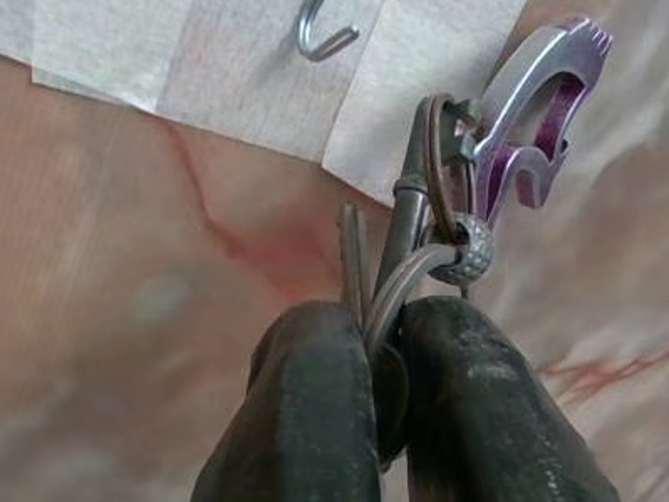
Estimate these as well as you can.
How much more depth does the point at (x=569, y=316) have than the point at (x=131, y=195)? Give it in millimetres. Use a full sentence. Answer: The range offset of the point at (x=569, y=316) beyond the point at (x=131, y=195) is 93 millimetres.
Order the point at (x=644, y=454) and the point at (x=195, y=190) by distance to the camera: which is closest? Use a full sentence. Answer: Looking at the point at (x=644, y=454) and the point at (x=195, y=190), what sits nearer the lens is the point at (x=195, y=190).
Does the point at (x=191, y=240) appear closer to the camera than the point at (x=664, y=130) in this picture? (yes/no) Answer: Yes.
